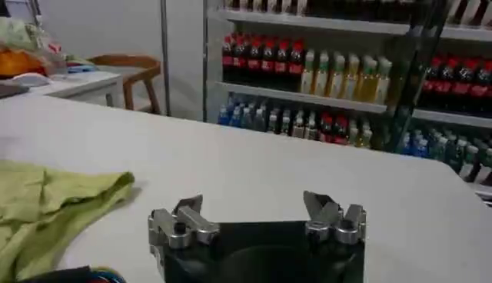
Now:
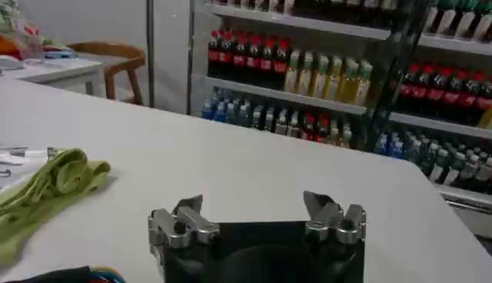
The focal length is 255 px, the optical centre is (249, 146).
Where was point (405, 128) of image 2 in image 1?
[430, 125]
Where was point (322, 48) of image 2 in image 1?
[337, 47]
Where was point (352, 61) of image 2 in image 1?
[370, 59]
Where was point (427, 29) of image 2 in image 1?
[450, 20]
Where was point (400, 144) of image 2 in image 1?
[425, 142]
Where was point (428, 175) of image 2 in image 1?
[458, 174]
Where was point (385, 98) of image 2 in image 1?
[407, 95]
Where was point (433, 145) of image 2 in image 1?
[460, 142]
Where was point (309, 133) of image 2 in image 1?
[327, 134]
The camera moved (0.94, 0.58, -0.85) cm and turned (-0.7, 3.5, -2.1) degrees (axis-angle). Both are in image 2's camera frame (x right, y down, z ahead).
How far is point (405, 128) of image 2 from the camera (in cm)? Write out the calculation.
Same point in image 1: (430, 125)
Lens distortion: small
Corrected for the turn = (430, 125) rotated by (0.7, -3.5, 2.1) degrees = (408, 129)
Disparity in x = 408 − 405 = 3 px, too small to triangulate
Depth by eye ≈ 145.7 cm
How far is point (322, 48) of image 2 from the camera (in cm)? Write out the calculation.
Same point in image 1: (337, 47)
Lens distortion: small
Corrected for the turn = (337, 47) rotated by (0.7, -3.5, 2.1) degrees = (324, 48)
Disparity in x = 324 − 322 = 2 px, too small to triangulate
Depth by eye ≈ 154.3 cm
